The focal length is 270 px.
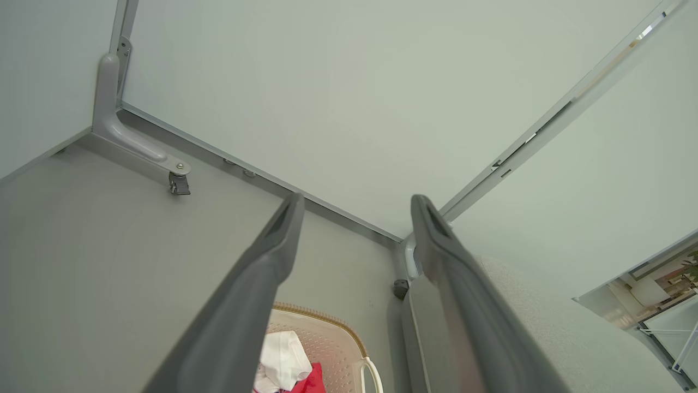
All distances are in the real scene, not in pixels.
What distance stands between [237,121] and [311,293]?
48.3 cm

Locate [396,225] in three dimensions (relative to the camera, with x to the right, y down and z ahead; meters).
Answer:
(0.168, 0.128, 0.931)

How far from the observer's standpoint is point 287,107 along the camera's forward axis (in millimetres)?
672

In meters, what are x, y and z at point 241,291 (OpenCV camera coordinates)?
(-0.026, 0.025, 0.065)

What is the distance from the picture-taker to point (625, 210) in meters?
0.926

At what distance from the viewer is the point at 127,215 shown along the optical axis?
54.9 cm

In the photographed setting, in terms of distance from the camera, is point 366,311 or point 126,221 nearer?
point 126,221

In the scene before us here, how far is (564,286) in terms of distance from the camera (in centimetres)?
119.3

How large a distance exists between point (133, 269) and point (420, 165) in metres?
0.722

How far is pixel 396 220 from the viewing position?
915 mm

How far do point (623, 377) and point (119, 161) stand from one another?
1243 mm

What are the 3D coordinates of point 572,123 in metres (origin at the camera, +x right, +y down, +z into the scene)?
(0.629, -0.185, 0.721)

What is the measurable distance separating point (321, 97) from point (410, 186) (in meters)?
0.380

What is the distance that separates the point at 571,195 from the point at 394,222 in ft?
1.976

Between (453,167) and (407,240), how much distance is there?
31.1 centimetres

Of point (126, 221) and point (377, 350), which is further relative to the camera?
point (377, 350)

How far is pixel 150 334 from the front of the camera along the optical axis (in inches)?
17.17

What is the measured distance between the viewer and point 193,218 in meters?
0.636

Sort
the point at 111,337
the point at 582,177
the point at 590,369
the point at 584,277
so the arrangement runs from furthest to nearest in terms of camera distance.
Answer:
the point at 584,277
the point at 582,177
the point at 590,369
the point at 111,337

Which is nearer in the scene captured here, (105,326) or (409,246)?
(105,326)

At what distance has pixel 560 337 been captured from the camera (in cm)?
51.0

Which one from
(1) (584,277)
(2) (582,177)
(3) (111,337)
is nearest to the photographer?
(3) (111,337)

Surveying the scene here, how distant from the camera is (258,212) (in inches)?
30.30
